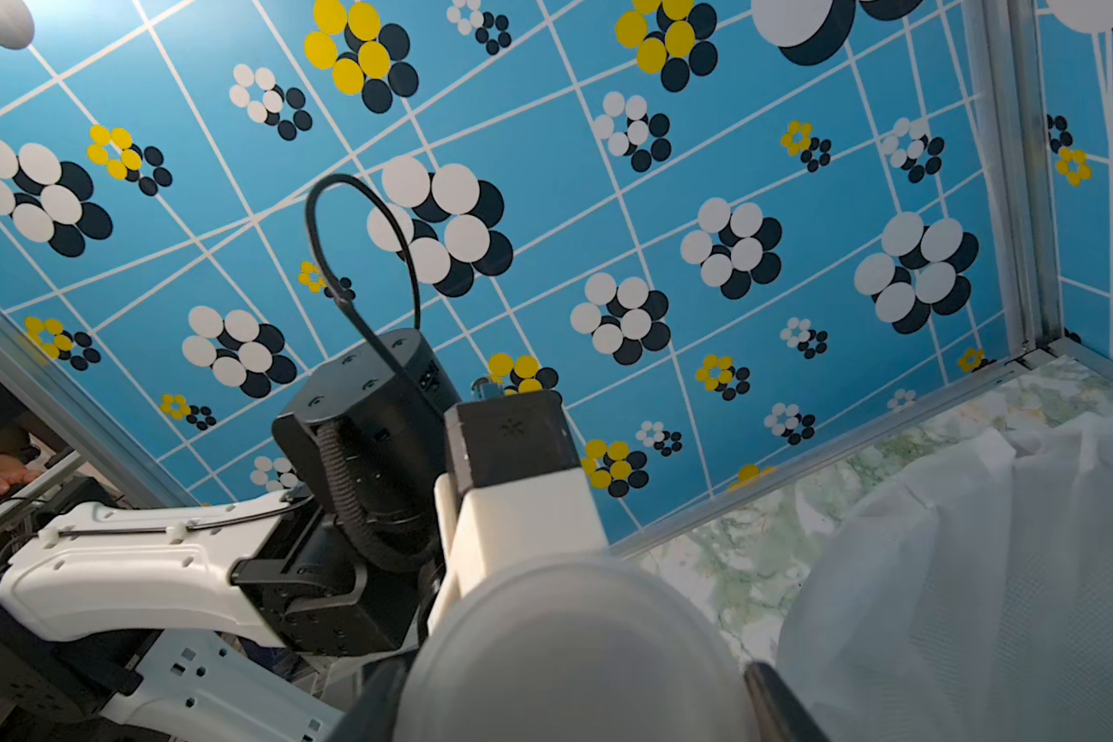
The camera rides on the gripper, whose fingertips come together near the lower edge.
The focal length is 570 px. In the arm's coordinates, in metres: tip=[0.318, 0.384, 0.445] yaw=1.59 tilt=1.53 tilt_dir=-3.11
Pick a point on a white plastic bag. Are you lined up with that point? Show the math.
White plastic bag: at (1065, 643)
Going straight down, the gripper lands at: (560, 696)
Error right in the picture ≈ 0.172 m
Error up in the picture ≈ 0.143 m
Picture right, in the arm's axes = (cos(yaw), sin(yaw)) = (cos(1.59), sin(1.59)) = (-0.019, 1.000)
Picture up, in the arm's axes = (-sin(yaw), cos(yaw)) = (-1.000, -0.019)
Move = error right × picture right + error up × picture up = 0.172 × (-0.019, 1.000) + 0.143 × (-1.000, -0.019) = (-0.146, 0.169) m
New position = tip + move = (0.318, 0.384) + (-0.146, 0.169) = (0.172, 0.553) m
Length of the move = √((-0.146)² + 0.169²) = 0.223 m
Lined up (within 0.02 m)? 0.223 ≥ 0.02, so no
